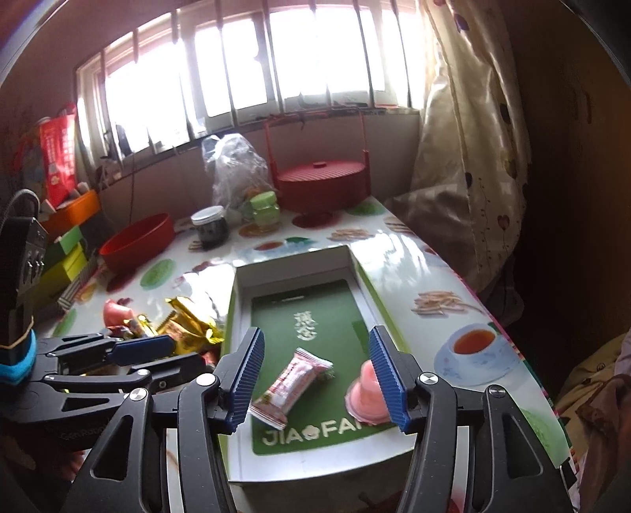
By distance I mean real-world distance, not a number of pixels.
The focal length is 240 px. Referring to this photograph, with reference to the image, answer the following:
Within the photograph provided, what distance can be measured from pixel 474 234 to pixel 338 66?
0.633 metres

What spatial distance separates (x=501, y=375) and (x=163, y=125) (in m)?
0.925

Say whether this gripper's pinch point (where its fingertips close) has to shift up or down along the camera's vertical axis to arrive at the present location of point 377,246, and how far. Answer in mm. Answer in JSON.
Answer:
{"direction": "up", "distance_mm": 70}

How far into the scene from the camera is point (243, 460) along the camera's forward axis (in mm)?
136

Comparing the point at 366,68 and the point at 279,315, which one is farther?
the point at 366,68

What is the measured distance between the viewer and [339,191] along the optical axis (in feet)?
1.602

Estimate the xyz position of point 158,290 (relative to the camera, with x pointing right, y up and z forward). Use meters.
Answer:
(-0.262, -0.037, 0.347)

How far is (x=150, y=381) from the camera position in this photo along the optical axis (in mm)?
99

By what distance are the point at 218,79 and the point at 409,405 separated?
2.838 ft

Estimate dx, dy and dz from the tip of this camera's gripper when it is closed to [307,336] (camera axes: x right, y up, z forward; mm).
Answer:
(-8, -31, 107)

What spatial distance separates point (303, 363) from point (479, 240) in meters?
0.560

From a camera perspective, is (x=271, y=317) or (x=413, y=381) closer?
(x=413, y=381)

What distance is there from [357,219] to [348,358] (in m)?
0.302

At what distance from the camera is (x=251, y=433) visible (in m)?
0.157

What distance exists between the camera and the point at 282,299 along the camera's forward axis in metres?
0.286

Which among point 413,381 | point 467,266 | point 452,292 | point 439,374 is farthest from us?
point 467,266

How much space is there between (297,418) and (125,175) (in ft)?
2.755

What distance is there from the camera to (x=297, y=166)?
58.8 cm

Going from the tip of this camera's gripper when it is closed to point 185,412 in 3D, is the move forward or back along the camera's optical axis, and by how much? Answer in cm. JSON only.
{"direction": "back", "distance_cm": 7.3}

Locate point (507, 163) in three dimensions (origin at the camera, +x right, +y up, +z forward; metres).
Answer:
(0.489, 0.266, 0.426)

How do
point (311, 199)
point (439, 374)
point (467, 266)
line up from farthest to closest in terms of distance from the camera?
point (467, 266)
point (311, 199)
point (439, 374)

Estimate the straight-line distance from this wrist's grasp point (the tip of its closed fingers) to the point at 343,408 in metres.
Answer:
0.086

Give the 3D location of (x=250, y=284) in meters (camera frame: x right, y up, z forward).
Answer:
(-0.084, -0.021, 0.309)

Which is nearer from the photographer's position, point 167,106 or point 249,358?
point 249,358

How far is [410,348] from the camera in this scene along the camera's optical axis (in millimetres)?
204

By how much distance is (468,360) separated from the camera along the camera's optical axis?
0.577ft

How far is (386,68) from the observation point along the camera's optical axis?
1.931ft
